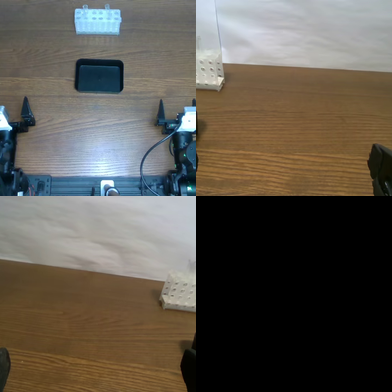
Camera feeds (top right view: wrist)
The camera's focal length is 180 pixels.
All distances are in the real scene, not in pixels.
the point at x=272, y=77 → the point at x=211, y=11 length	274 mm
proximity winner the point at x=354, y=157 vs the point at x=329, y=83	the point at x=354, y=157
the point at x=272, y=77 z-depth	551 mm
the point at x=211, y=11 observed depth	527 mm
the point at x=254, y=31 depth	566 mm
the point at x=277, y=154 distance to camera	307 mm
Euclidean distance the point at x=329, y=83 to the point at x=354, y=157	272 mm
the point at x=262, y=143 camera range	323 mm
